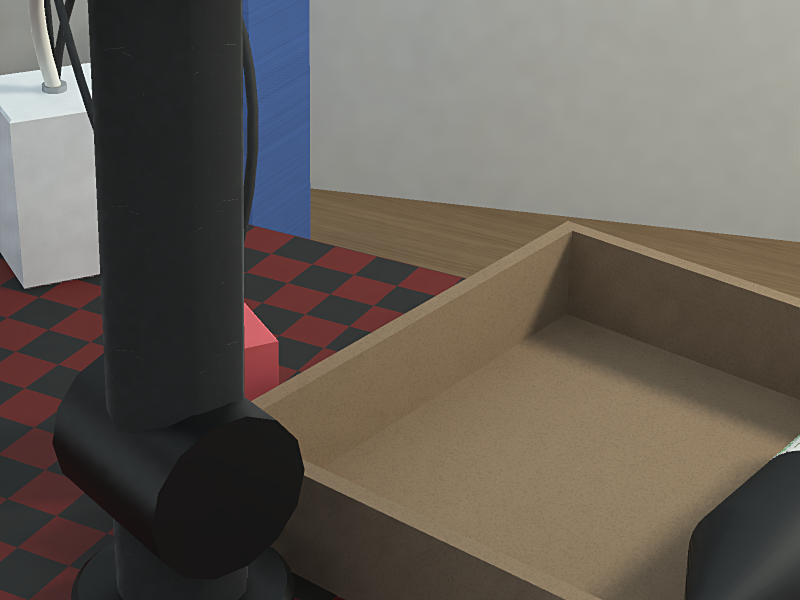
Does point 546,426 sit beyond the 2.1 m mark from the camera?
no
In terms of distance to the camera, which is greater: point 84,142 or point 771,496?
point 84,142
Tell me how far into the scene point 617,88 sits, measured from the camera. I need it in meters. Just the number.
3.48
If you measured from the camera, would point 738,527 or point 545,375 be closer?
point 738,527
I want to know how far point 648,189 is from point 546,426. I need it in meters. Just the number.
2.37
Distance, point 545,375 to point 738,527? I need it in meters. Just the number.
0.33
